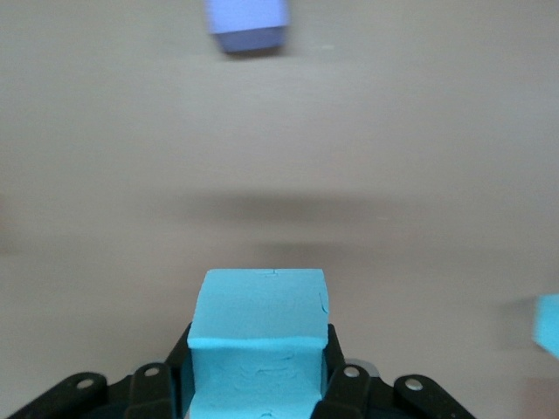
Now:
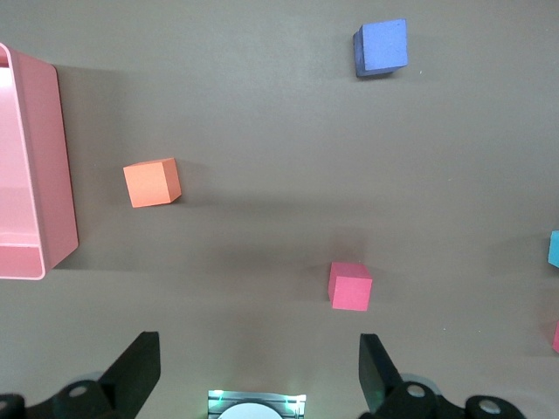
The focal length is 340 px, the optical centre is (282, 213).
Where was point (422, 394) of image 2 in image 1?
on the gripper
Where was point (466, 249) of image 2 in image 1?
[414, 322]
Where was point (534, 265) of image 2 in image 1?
[516, 346]
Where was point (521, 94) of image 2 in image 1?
[493, 87]
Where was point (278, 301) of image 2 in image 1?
hidden
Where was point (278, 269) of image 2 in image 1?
[126, 351]
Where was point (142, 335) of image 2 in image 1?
on the gripper
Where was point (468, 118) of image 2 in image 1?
[410, 123]
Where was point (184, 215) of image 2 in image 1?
out of view
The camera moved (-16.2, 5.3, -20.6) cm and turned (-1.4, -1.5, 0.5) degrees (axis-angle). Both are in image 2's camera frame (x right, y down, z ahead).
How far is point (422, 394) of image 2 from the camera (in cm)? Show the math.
Same point in image 1: it moves with the camera, so can't triangulate
Depth ≈ 10.2 cm
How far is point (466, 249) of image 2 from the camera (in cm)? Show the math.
Same point in image 1: (414, 322)
Lens distortion: small
Without the rotation = (414, 322) rotated by (1.4, 1.5, -0.5) degrees = (424, 313)
Parallax in y = 313 − 249 = 64 px
Pixels from centre = 313 − 213 = 100 px
Depth = (focal length × move down − pixels from centre × move ahead) ÷ parallax = (340 × 5.3 − 100 × (-20.6)) ÷ 64 = (1802 − (-2060)) ÷ 64 = 3862 ÷ 64 = 60.3 cm
